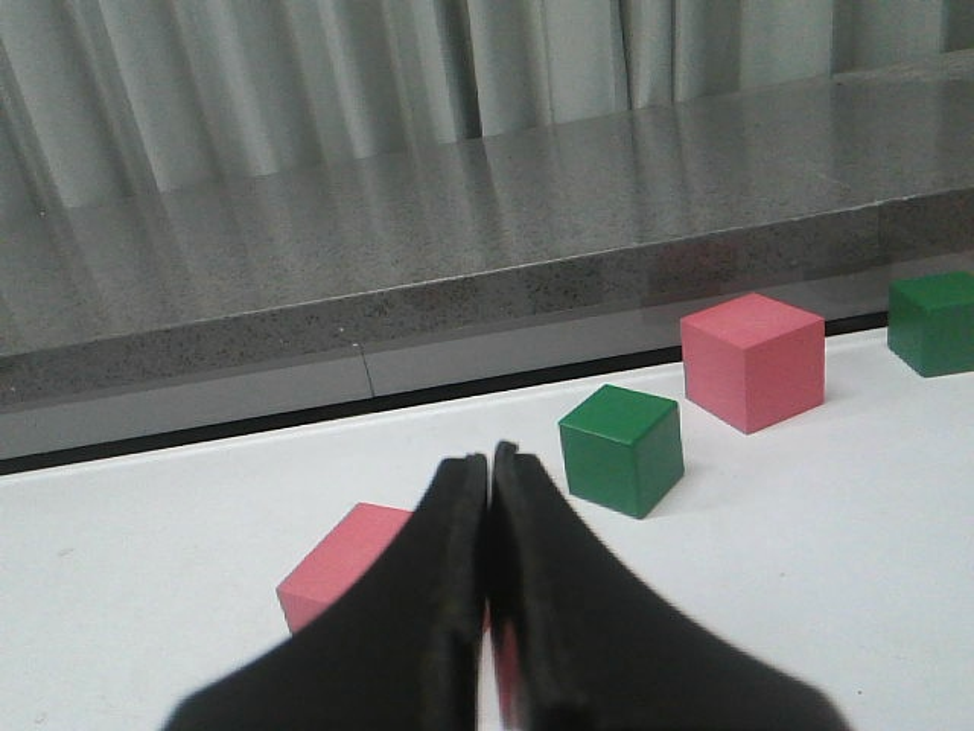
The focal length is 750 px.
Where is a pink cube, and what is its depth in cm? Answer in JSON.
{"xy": [752, 349], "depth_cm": 43.6}
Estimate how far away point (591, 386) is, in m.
0.54
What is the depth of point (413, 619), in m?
0.07
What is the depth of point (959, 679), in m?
0.29
